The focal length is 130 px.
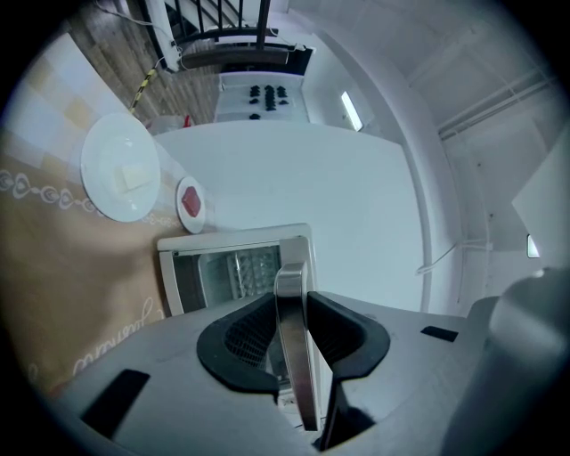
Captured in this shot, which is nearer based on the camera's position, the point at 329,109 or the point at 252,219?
the point at 252,219

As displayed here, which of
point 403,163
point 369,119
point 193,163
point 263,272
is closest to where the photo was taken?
point 263,272

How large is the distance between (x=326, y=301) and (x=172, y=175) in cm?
35.4

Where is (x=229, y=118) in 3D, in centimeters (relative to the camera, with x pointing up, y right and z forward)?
(238.8, -128.0, 233.4)

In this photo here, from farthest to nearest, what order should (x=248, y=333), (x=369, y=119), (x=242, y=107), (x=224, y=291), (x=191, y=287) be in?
(x=242, y=107) → (x=369, y=119) → (x=224, y=291) → (x=191, y=287) → (x=248, y=333)

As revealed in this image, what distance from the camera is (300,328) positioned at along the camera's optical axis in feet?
0.323

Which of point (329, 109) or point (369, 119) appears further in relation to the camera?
point (329, 109)

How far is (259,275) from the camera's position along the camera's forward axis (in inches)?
16.44

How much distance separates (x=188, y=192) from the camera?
27.9 cm

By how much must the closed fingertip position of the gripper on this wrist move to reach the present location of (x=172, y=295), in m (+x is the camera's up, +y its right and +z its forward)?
(-0.054, -0.190, 0.050)

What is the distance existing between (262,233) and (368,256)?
0.659 metres

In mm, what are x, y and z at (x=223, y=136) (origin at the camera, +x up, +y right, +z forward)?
(436, -308, 543)

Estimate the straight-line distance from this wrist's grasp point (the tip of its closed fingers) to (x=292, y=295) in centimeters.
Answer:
1.3

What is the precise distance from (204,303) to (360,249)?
67.6 cm

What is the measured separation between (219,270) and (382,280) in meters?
0.819

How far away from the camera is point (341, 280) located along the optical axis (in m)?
0.599

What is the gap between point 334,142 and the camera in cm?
66.3

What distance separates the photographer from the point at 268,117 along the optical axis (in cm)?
251.4

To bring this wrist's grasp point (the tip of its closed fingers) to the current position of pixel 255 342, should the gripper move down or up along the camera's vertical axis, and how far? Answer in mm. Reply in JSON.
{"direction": "down", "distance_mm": 25}

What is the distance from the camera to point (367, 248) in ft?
2.110

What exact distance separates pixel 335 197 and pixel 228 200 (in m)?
0.488

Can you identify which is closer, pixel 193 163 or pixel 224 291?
pixel 224 291

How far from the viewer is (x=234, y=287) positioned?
14.70 inches

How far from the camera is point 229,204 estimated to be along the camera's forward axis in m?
0.524

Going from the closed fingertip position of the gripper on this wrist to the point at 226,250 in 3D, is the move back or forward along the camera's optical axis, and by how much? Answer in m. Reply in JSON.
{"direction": "forward", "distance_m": 0.075}

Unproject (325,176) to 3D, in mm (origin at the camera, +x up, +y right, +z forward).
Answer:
(247, 185, 627)

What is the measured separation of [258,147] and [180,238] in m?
0.563
